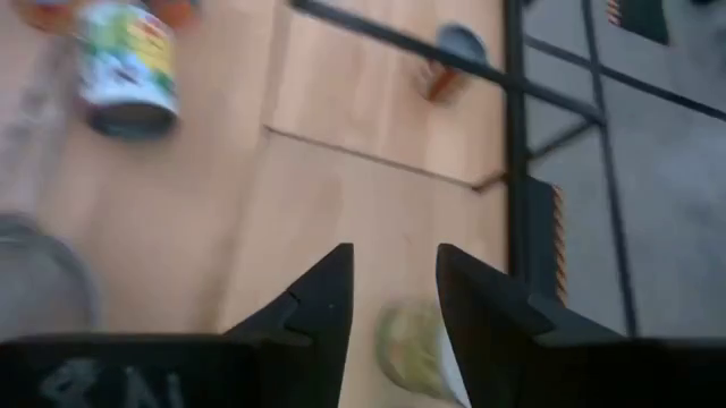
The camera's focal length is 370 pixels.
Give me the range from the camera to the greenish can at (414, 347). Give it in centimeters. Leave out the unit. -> 22.1
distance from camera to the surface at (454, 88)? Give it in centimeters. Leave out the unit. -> 40.0
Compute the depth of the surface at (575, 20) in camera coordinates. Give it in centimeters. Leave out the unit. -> 195.4
